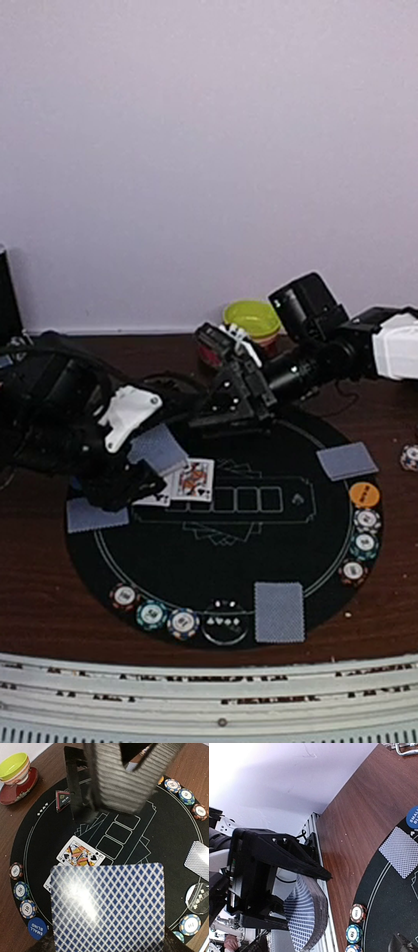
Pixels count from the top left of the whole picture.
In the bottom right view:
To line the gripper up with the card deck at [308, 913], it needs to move 1.6 centimetres to the left.
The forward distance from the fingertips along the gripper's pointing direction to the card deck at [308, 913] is 3.4 centimetres.
